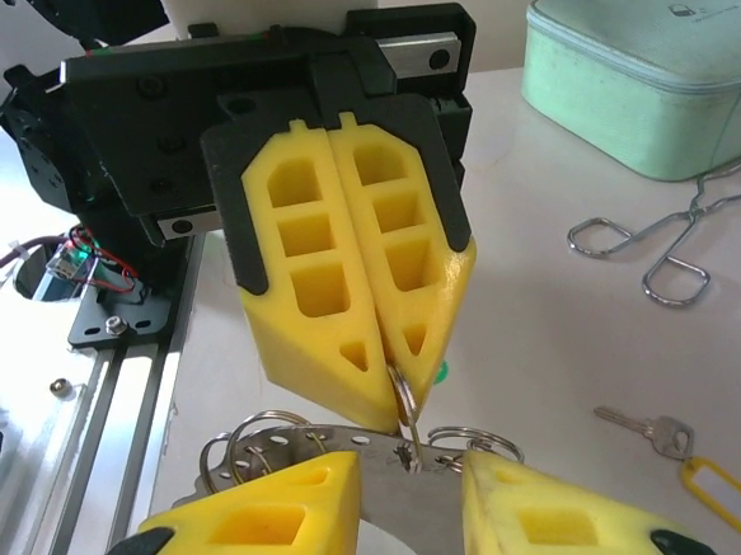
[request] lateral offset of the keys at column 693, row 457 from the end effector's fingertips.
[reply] Right: 15.3 cm
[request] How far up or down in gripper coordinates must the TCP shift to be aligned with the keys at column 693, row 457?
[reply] Down: 12.4 cm
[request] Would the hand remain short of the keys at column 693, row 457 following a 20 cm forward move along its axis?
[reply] No
